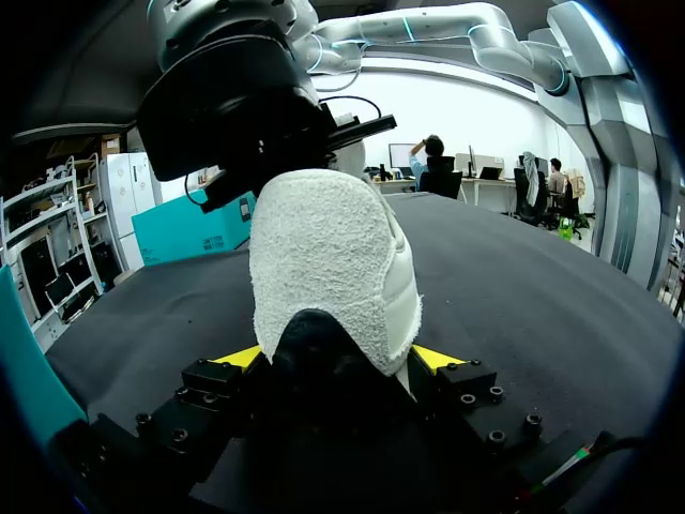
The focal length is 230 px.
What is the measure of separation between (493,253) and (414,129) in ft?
10.643

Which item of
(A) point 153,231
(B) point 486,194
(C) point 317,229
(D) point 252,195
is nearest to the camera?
(C) point 317,229

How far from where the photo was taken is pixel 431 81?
2.419 metres

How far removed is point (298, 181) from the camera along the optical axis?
0.240 feet

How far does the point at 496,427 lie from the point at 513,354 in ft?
0.354

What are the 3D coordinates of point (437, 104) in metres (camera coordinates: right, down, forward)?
(1.455, -2.380, 2.561)

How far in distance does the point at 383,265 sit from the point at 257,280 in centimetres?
4.6

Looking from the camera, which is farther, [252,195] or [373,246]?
[252,195]

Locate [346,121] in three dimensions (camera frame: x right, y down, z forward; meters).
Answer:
(0.004, -0.087, 0.121)

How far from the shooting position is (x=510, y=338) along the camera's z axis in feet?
0.410

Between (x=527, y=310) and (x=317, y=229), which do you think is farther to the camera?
(x=527, y=310)

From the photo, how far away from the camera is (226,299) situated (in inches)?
9.32

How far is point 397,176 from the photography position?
2737 millimetres

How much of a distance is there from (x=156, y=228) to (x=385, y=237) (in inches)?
21.52

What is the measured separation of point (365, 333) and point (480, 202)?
13.170ft

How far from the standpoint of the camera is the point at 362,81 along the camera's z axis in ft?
8.172

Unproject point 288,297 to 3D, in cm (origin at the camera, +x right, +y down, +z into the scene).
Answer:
(-1.8, 1.2, 7.4)

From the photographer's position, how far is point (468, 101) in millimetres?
2479

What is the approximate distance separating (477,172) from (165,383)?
3.774 metres

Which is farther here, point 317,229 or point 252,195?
point 252,195

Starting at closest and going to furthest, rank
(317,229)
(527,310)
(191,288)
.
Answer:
(317,229)
(527,310)
(191,288)

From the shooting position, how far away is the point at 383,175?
260.3cm

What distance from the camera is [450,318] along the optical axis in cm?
16.4
